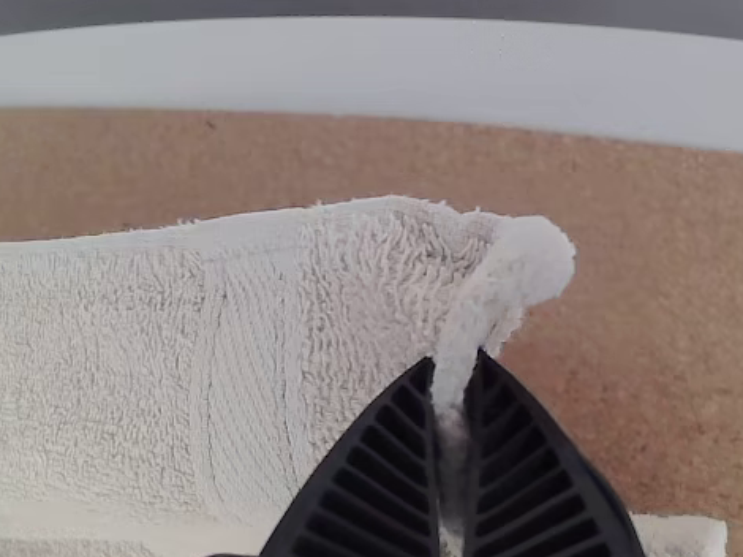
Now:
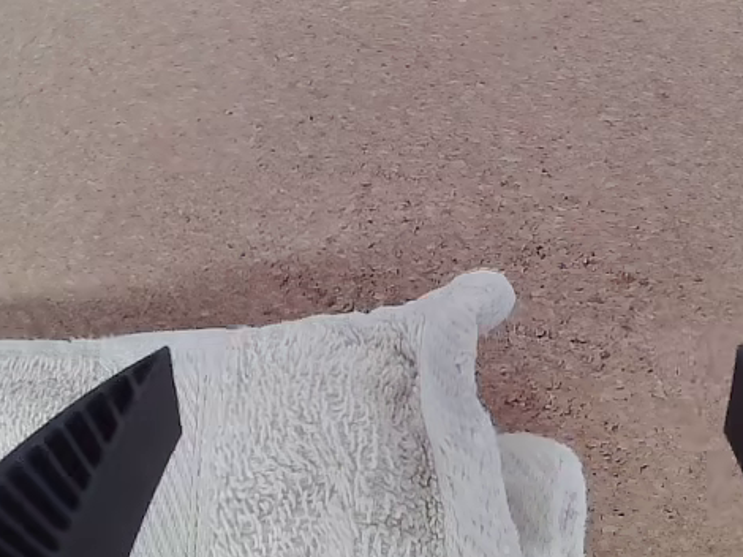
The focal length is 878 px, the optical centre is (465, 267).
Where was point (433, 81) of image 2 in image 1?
[627, 292]
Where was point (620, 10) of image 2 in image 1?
out of view
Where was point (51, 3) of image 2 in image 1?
[286, 175]
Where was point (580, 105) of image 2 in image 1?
[736, 318]
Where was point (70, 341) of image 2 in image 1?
moved
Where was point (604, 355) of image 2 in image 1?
[742, 507]
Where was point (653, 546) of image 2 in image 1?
out of view
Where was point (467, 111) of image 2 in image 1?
[652, 318]
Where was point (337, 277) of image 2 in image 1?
hidden
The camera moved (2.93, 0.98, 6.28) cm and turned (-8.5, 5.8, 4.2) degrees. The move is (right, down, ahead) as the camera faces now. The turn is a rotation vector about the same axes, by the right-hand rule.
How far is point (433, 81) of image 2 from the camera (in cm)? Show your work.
Same point in image 1: (627, 292)
Lens distortion: small
Corrected for the turn = (627, 292) rotated by (8.5, -5.8, -4.2) degrees = (534, 153)
Shift in x = 534 − 433 = 101 px
Pixels from centre = 534 − 465 = 69 px
Depth = (focal length × move right − pixels from centre × move ahead) ÷ shift = (878 × 2.93 − 69 × 6.28) ÷ 101 = (2572.54 − 433.32) ÷ 101 = 2139.22 ÷ 101 = 21.2 cm
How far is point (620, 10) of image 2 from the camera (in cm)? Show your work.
Same point in image 1: out of view, so can't triangulate
Estimated depth ≈ 21.0 cm
